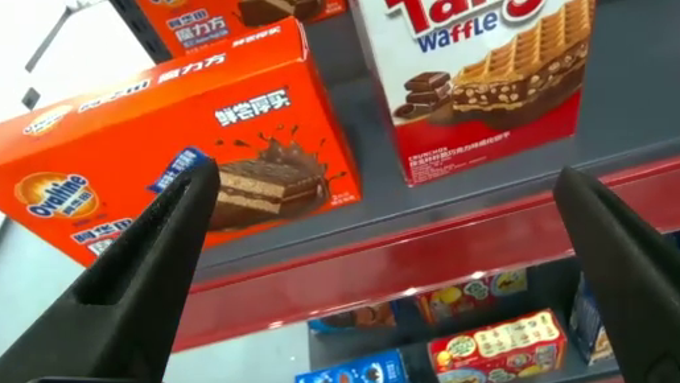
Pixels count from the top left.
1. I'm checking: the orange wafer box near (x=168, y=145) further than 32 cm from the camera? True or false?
False.
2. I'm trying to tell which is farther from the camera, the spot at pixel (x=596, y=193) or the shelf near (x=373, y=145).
The shelf near (x=373, y=145).
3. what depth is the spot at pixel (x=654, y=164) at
21.0 cm.
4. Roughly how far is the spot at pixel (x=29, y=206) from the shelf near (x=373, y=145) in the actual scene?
19.2 cm.
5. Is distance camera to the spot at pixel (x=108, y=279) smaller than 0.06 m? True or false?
False.
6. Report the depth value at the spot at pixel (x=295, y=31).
19.8 cm.
